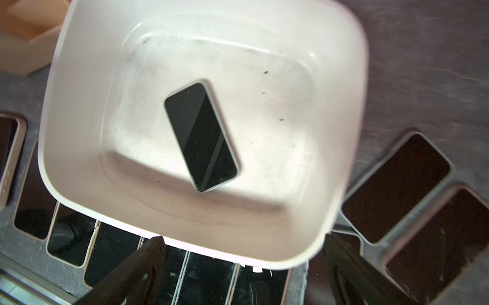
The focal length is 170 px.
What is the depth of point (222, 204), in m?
0.262
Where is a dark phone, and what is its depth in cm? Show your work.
Location: (73, 227)
Opposite edges: (51, 229), (90, 241)
Apparent span = √((90 - 51)² + (241 - 229)²) = 41 px
Actual span ≈ 7.0 cm
Distance = focal length · actual span / apparent span = 170 · 7.0 / 41 = 29.0 cm
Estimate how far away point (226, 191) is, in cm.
26.3
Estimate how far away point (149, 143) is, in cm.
27.6
